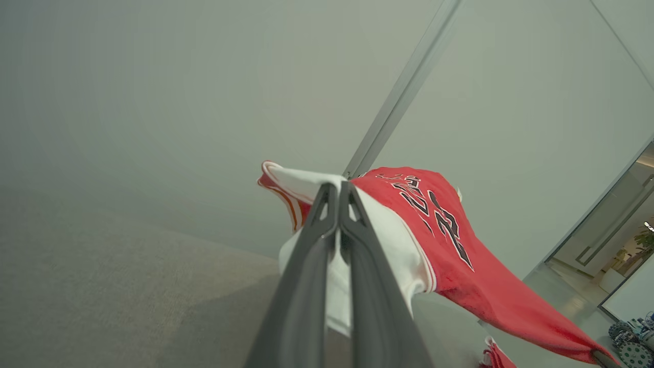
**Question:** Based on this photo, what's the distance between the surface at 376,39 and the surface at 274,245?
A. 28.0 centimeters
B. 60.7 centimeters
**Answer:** B.

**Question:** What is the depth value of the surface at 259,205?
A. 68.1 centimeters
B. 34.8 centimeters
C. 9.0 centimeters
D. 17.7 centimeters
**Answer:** A.

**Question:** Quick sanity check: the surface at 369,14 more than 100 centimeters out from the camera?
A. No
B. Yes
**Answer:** A.

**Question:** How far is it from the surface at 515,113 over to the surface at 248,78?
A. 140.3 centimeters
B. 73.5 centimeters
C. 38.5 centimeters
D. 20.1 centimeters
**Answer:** B.

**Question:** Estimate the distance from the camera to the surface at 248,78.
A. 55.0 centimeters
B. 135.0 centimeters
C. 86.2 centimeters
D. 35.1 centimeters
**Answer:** A.

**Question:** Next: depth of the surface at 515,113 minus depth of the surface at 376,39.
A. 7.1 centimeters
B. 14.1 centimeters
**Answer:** B.

